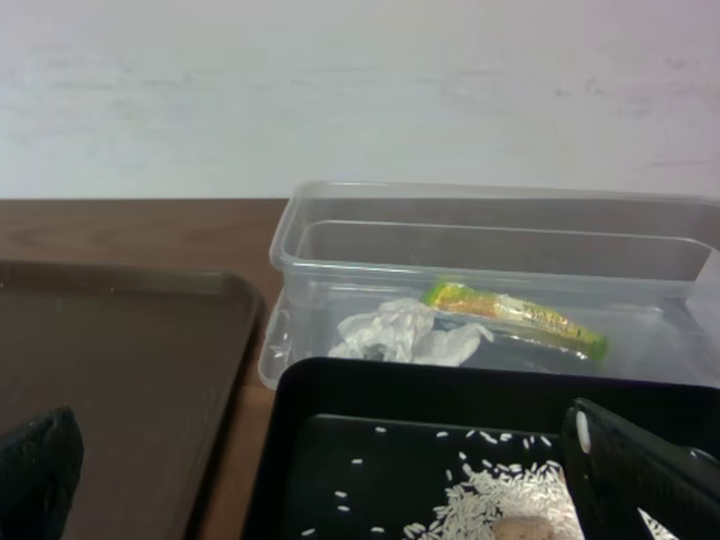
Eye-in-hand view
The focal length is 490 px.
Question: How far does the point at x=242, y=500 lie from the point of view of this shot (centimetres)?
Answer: 26.1

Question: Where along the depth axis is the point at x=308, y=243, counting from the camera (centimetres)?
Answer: 37.9

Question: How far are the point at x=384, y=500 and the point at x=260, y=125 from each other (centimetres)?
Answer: 44.1

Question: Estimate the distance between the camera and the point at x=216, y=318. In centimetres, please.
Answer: 38.9

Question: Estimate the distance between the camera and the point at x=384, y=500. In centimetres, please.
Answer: 26.4

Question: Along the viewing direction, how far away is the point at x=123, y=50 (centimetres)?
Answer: 50.9

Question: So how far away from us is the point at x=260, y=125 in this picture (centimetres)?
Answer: 56.5

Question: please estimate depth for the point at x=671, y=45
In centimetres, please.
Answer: 55.8

